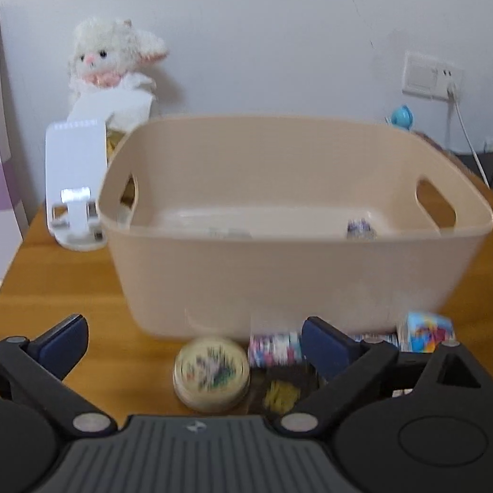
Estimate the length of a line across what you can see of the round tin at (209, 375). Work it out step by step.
True size: about 5.4 cm
Edges: (172, 375), (250, 375)
Size in pixels = 250 - 172 = 78 px
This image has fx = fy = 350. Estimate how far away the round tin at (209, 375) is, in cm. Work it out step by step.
Distance = focal length * true size / size in pixels = 350 * 5.4 / 78 = 24.2 cm
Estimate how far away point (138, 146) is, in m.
0.336
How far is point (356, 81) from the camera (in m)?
0.612
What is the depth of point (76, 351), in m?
0.130
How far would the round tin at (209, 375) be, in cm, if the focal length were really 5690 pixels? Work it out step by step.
Distance = focal length * true size / size in pixels = 5690 * 5.4 / 78 = 393.9 cm
